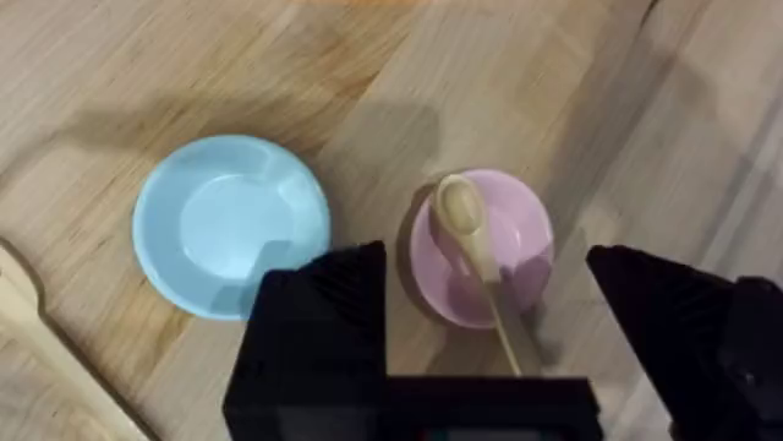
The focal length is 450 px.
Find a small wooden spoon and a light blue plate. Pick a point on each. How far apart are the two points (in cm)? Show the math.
Small wooden spoon: at (458, 202), depth ≈ 21.4 cm
Light blue plate: at (233, 212), depth ≈ 19.3 cm
Offset in the image plane ≈ 10.1 cm
Depth offset = 21.4 - 19.3 = 2.1 cm
Straight-line distance = √(offset in the image plane² + depth offset²) = √(10.1² + 2.1²) = 10.3 cm
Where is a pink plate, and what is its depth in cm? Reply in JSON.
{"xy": [520, 228], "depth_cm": 22.9}
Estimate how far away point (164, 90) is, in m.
0.190
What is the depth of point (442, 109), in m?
0.227
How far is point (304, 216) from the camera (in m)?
0.198
